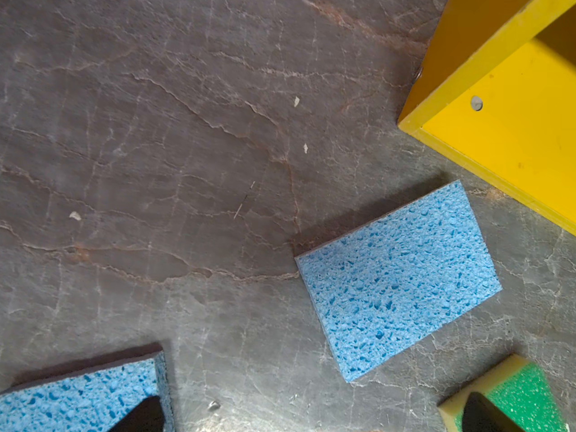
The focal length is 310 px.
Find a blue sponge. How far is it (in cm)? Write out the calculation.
Position in the image: (392, 280)
Opposite edges: (320, 320), (483, 242)
Size in the image = √((483 − 320)² + (320 − 242)²) = 181 px
True size ≈ 11.9 cm
Distance from the camera = focal length × true size / size in the image = 310 × 11.9 / 181 = 20.4 cm
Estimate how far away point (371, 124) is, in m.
0.21
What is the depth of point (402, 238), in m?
0.19
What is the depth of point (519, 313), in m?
0.22
